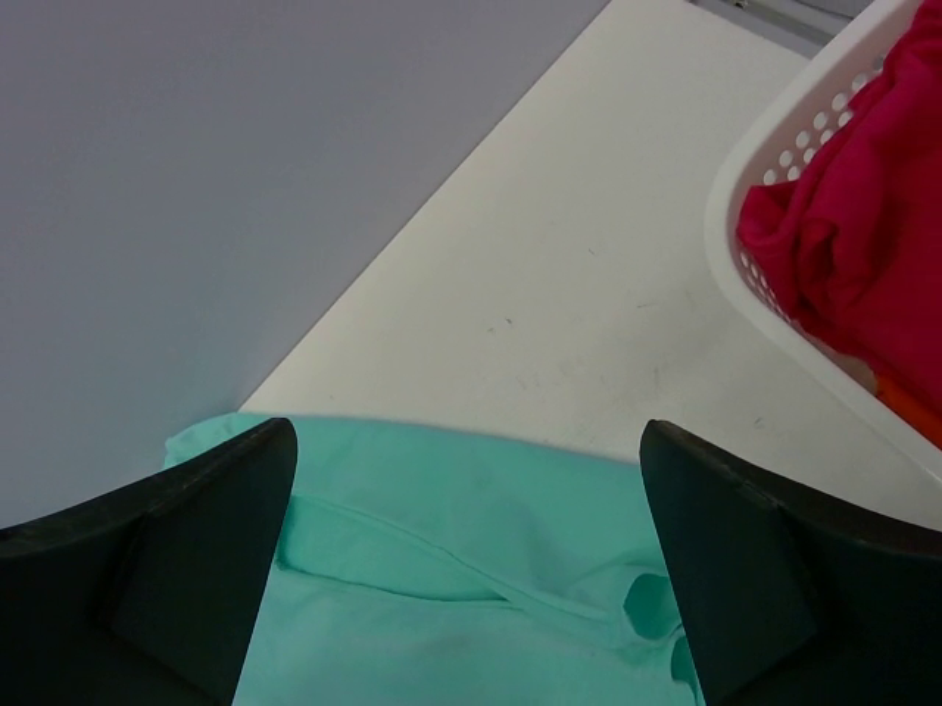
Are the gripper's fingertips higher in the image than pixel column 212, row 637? Yes
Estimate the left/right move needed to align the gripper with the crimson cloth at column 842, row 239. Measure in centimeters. Right: 16.2 centimeters
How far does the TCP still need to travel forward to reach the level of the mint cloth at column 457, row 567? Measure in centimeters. 6.1 centimeters
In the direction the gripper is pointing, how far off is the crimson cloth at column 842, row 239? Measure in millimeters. 111 millimeters
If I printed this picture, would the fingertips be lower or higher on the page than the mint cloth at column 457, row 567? Higher
